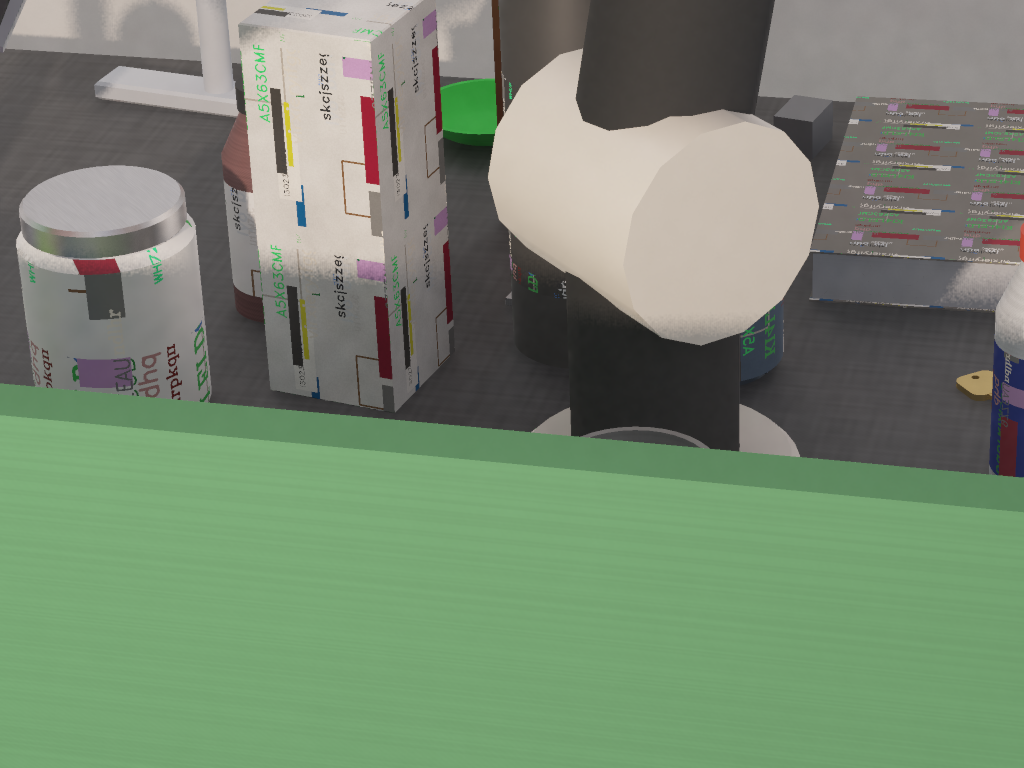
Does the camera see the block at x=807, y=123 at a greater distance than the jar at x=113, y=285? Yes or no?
Yes.

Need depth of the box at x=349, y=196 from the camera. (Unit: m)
1.43

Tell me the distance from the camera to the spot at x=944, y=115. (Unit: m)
1.71

